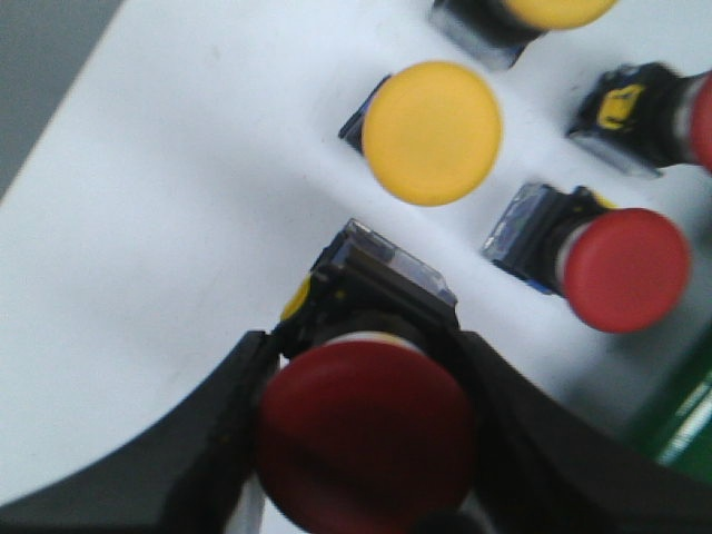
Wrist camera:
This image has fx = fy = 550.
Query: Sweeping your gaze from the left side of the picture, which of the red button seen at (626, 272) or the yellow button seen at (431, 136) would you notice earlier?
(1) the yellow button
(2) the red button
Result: 1
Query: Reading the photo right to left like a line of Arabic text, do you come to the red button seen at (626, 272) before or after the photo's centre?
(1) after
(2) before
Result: 2
